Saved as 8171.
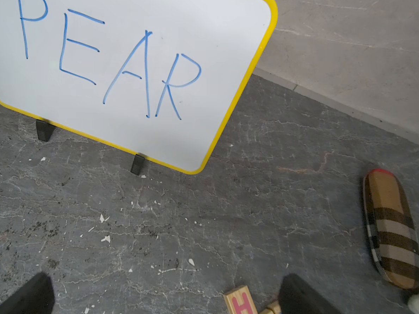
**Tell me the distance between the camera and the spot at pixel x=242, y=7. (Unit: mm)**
approx. 206 millimeters

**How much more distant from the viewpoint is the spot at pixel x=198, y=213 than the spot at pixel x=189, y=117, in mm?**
approx. 59 millimeters

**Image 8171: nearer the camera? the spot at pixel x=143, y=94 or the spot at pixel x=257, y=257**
the spot at pixel x=143, y=94

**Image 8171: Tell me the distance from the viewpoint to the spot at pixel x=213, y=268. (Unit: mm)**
approx. 316 millimeters

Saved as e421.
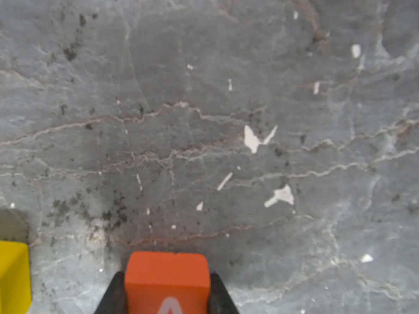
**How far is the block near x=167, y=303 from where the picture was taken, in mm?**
approx. 82 millimeters

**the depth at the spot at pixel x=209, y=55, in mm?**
approx. 78 millimeters

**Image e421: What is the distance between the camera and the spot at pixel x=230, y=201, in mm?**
approx. 93 millimeters

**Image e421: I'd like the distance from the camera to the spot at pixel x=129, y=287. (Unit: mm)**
approx. 80 millimeters

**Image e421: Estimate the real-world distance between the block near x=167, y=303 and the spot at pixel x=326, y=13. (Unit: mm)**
approx. 104 millimeters

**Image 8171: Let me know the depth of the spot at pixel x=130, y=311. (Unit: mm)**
approx. 266 millimeters

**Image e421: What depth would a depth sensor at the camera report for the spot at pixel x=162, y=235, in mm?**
approx. 93 millimeters

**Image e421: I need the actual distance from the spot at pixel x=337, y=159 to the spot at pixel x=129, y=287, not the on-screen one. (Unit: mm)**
approx. 86 millimeters

